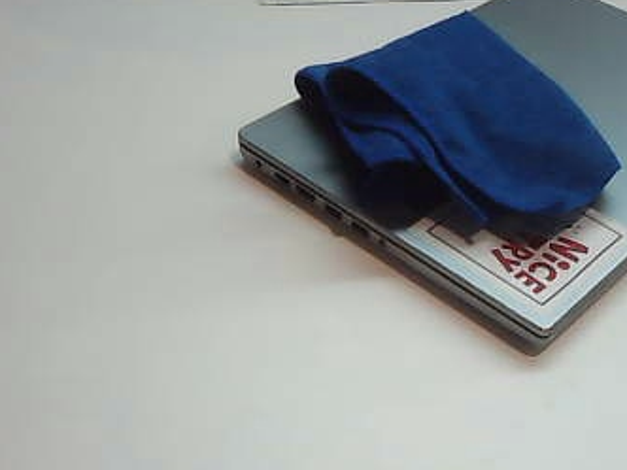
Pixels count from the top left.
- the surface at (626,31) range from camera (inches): 24.5
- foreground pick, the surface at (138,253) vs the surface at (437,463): surface at (437,463)
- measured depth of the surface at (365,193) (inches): 18.7
